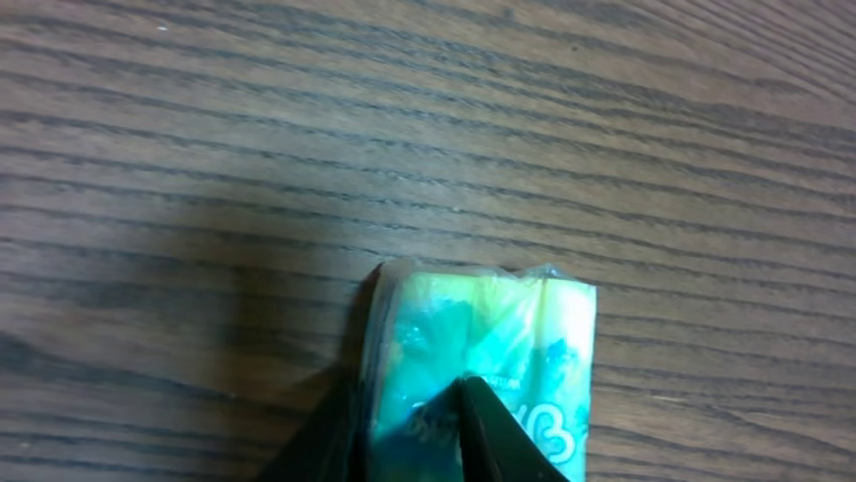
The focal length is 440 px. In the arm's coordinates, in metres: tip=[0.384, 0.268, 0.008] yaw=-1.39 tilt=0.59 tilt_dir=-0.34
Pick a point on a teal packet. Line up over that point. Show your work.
Teal packet: pixel (491, 323)
Going straight down, the gripper lands at: (423, 398)
Gap right in the image: about 0.011 m
Gap up in the image: about 0.017 m
Image right, in the arm's axes = (cos(yaw), sin(yaw)) = (cos(-1.39), sin(-1.39)) = (0.180, -0.984)
Image up, in the arm's axes = (-sin(yaw), cos(yaw)) = (0.984, 0.180)
Move = gap right * image right + gap up * image up = 0.011 * (0.180, -0.984) + 0.017 * (0.984, 0.180) = (0.019, -0.008) m
Target = tip + move = (0.384, 0.268) + (0.019, -0.008) = (0.403, 0.260) m
Distance to move = sqrt(0.019^2 + (-0.008)^2) = 0.021 m
Lined up before the move (within 0.02 m)? 0.021 >= 0.02, so no
